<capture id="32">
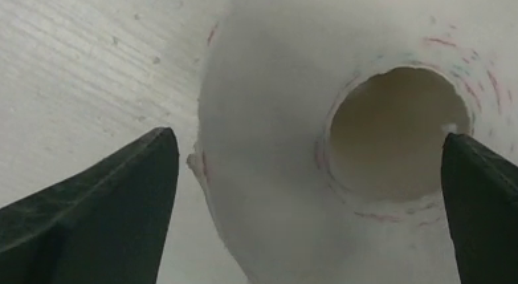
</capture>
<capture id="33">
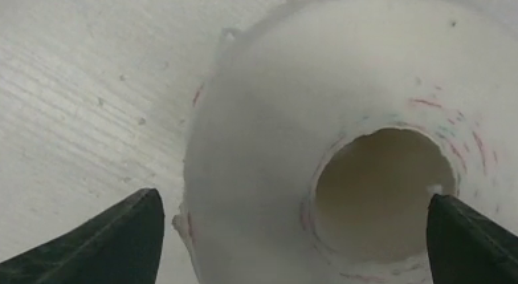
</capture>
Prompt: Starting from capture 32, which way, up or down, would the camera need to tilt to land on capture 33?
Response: Up

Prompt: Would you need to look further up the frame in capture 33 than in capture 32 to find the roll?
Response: No

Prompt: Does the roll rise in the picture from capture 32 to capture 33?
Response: No

